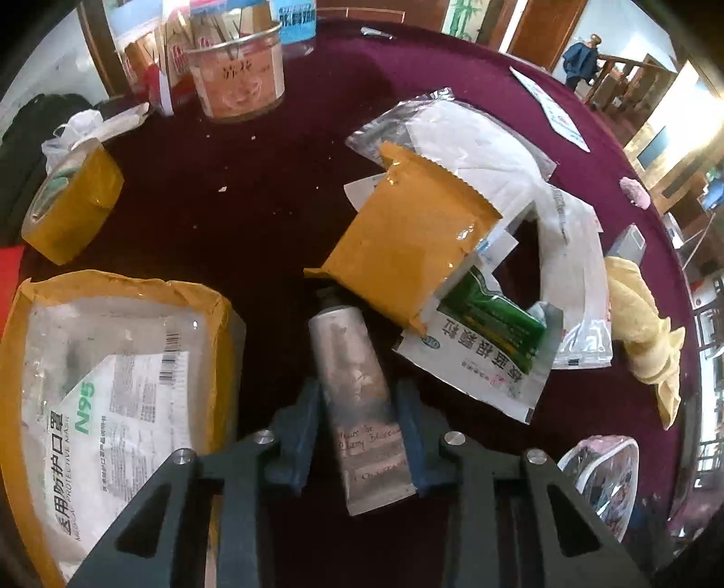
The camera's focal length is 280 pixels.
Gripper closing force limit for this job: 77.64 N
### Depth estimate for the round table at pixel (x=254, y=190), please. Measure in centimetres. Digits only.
15.6

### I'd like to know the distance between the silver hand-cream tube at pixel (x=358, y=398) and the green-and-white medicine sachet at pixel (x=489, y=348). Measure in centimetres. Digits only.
7.2

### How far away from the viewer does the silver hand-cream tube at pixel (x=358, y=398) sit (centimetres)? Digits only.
10.8

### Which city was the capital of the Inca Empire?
Cusco was the capital of the Inca Empire.

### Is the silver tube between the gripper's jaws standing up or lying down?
Lying down

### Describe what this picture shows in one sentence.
A black gripper reaches around a silver tube on a dark, cluttered table with assorted packets, a roll of tape and a package labelled N95.

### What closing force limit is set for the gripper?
77.64 N

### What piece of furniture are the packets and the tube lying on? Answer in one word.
Table

